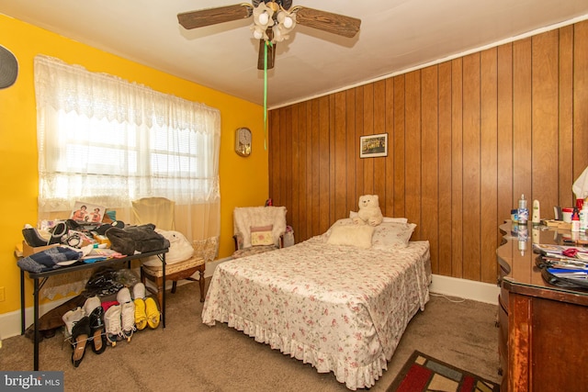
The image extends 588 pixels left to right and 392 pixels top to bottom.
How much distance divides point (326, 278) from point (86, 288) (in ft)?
7.25

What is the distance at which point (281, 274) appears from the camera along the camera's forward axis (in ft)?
6.63

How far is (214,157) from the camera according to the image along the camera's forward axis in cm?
371

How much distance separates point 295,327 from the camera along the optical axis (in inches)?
70.8

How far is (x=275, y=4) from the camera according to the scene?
158 centimetres

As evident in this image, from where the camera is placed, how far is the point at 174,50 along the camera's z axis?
2.74 meters

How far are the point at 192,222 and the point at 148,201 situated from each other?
2.12ft

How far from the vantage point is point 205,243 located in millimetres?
3611

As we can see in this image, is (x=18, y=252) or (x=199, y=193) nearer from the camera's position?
(x=18, y=252)

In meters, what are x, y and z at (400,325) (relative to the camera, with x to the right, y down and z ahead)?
(0.80, 0.97, 2.03)

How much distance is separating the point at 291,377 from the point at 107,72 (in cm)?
322

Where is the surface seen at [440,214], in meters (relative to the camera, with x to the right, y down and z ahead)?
(1.67, 0.21, 3.07)

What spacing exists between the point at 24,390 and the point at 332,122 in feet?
12.5

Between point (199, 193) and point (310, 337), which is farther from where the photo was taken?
point (199, 193)

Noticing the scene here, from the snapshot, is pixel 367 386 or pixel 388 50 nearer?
pixel 367 386

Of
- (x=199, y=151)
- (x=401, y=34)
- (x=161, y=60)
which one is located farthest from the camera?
(x=199, y=151)

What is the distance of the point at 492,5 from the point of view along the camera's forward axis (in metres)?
2.09

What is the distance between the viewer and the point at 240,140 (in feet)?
13.3

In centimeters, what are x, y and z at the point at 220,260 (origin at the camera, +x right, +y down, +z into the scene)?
(-104, 92, 386)

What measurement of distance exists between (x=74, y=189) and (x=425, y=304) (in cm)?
359

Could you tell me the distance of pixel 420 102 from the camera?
317 cm

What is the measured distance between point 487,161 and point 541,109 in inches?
23.8

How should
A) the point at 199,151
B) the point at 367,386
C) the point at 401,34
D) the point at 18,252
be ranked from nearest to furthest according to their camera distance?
the point at 367,386, the point at 18,252, the point at 401,34, the point at 199,151
